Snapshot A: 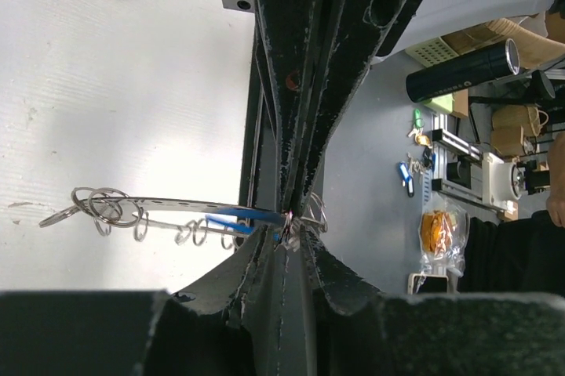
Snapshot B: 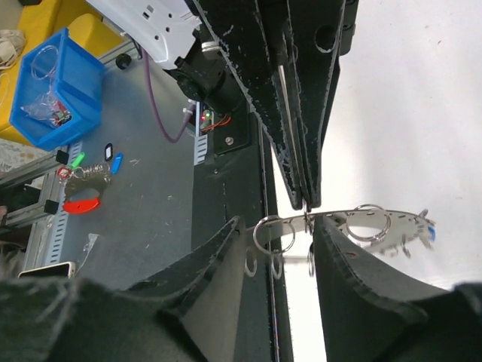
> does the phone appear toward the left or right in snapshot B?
left
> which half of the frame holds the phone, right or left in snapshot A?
right
